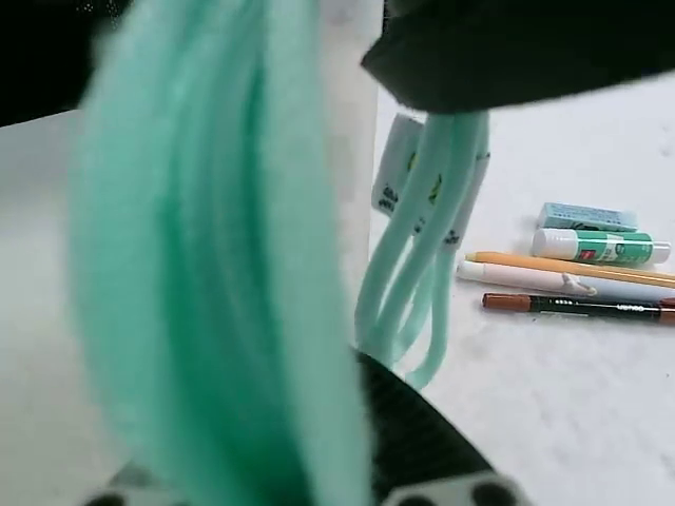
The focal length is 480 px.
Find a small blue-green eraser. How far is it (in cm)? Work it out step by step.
Pixel: (585, 217)
Opposite edges: (540, 215), (634, 219)
Size in the image = sqrt((634 - 540)^2 + (219 - 215)^2) = 94 px
True size: about 6.0 cm
Distance from the camera = focal length * true size / size in the image = 480 * 6.0 / 94 = 30.6 cm
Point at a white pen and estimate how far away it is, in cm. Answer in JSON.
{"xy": [510, 276], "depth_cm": 28.9}
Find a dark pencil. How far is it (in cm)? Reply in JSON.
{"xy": [592, 306], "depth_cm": 27.3}
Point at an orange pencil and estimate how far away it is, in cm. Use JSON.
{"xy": [602, 272], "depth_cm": 28.8}
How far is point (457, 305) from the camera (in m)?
0.286
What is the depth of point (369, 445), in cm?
11.3
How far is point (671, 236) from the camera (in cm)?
32.3
